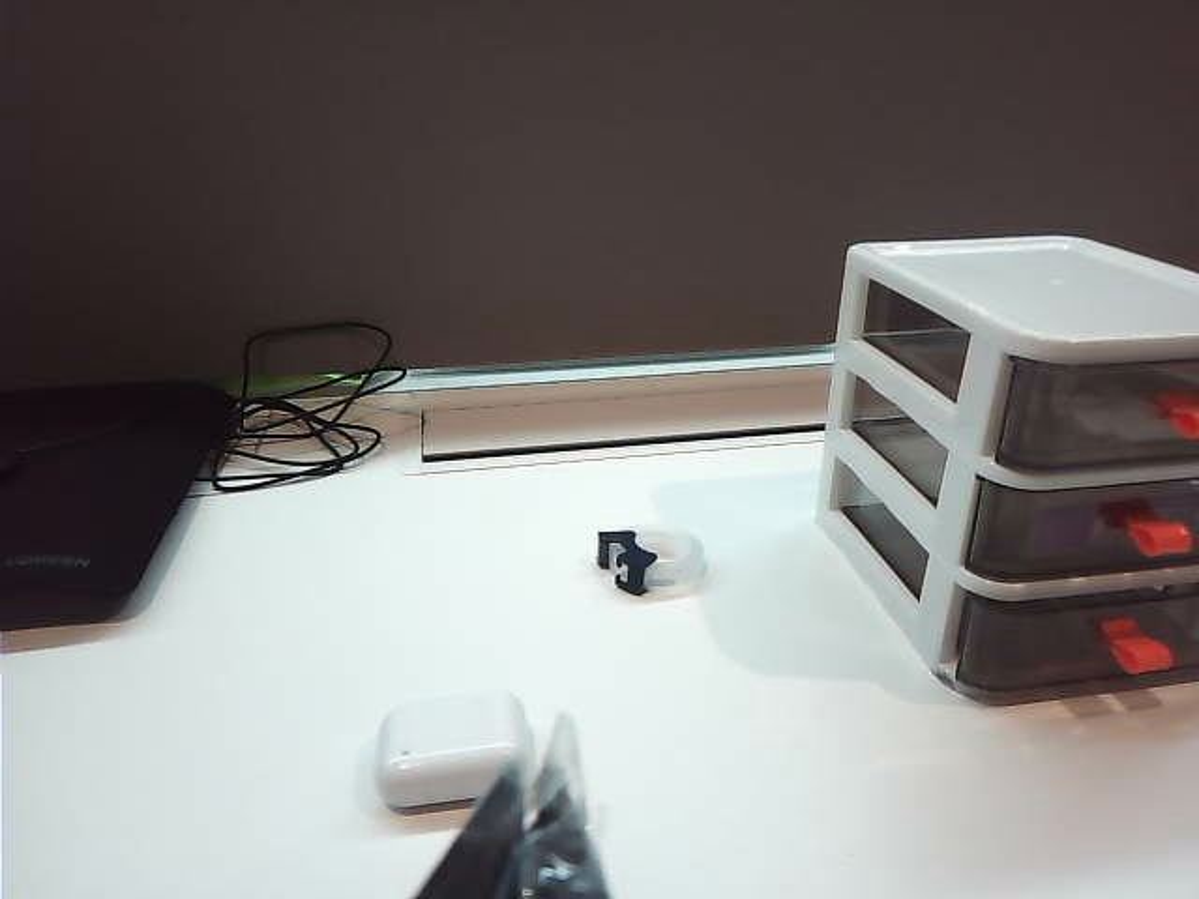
[request] Estimate the real-world distance between the drawer at (1087, 418) and the white case at (452, 751). Roughly is fine.
[reply] A string stretched from the drawer to the white case would measure 259 mm.
[request] Please work out how wide the white case is. Roughly is fine.
[reply] Width-wise, the white case comes in at 57 mm.
[request] At what distance from the camera does the white case appear? Roughly is fine.
[reply] Measured from the camera, the white case is 307 mm away.
[request] Estimate depth: the drawer. Roughly is fine.
[reply] Relative to the camera, the drawer sits at a depth of 310 mm.
